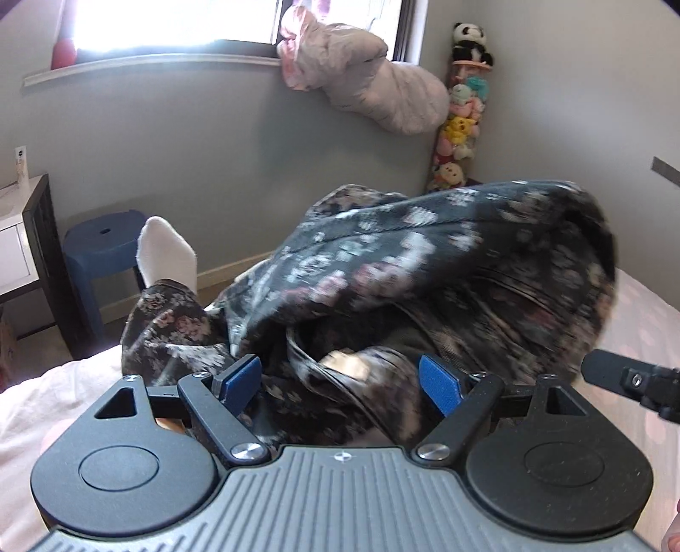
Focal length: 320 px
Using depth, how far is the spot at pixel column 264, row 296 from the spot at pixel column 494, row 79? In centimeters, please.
215.4 centimeters
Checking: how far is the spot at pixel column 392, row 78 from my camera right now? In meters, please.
1.250 meters
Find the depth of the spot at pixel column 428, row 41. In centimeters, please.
139.5 centimeters
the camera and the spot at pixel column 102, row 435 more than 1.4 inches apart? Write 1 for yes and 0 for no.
1
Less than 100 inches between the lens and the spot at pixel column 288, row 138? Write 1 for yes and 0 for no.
1
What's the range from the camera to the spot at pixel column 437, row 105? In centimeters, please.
146.0 centimeters
